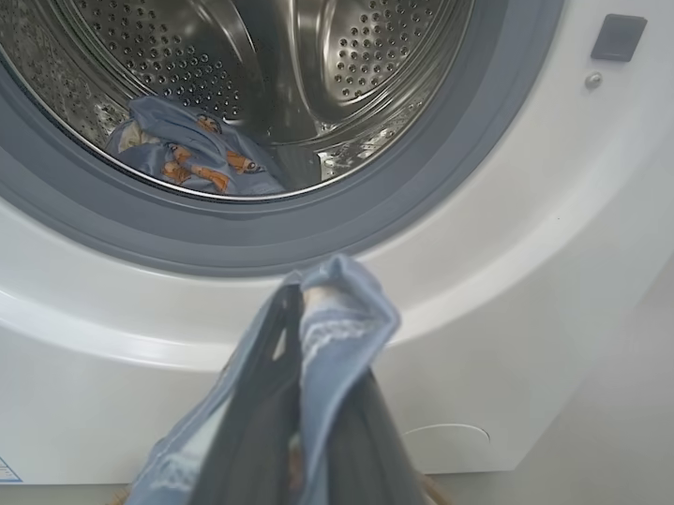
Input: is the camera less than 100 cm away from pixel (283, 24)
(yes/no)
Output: Yes
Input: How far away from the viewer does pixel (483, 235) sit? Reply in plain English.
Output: Along the camera's viewing axis, pixel (483, 235) is 30 cm out.
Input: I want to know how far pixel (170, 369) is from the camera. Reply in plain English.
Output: The estimated depth of pixel (170, 369) from the camera is 33 cm.
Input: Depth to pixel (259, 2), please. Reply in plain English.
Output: In camera coordinates, pixel (259, 2) has a depth of 50 cm.
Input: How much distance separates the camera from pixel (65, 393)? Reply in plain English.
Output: The range from the camera to pixel (65, 393) is 34 cm.
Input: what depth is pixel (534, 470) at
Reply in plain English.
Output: The distance from the camera to pixel (534, 470) comes out to 53 cm.
